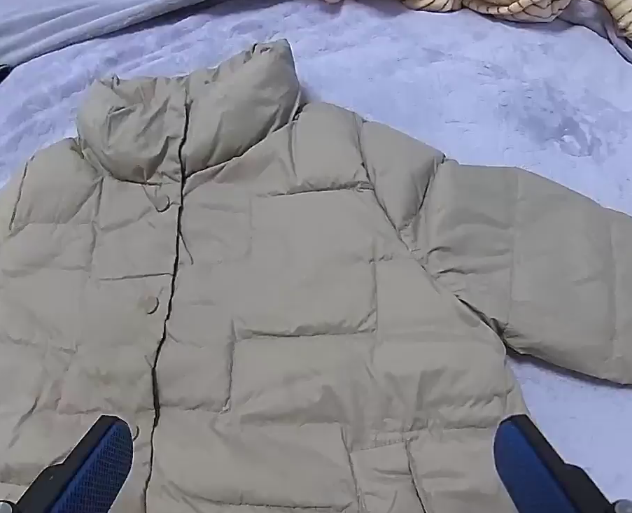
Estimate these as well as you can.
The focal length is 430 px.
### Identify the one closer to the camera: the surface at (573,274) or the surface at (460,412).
Between the surface at (573,274) and the surface at (460,412), the lens is nearest to the surface at (460,412).

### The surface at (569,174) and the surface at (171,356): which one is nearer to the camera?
Out of the surface at (569,174) and the surface at (171,356), closest to the camera is the surface at (171,356).

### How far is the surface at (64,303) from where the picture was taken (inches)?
From the viewpoint of this photo, the surface at (64,303) is 13.1 in away.

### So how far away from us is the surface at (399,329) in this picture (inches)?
The depth of the surface at (399,329) is 11.1 in.

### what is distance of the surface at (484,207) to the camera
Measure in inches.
The surface at (484,207) lies at roughly 12.8 in from the camera.

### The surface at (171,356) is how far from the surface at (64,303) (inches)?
As the crow flies, the surface at (64,303) to the surface at (171,356) is 5.0 in.

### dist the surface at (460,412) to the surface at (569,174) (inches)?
The segment joining the surface at (460,412) and the surface at (569,174) has a length of 10.9 in.

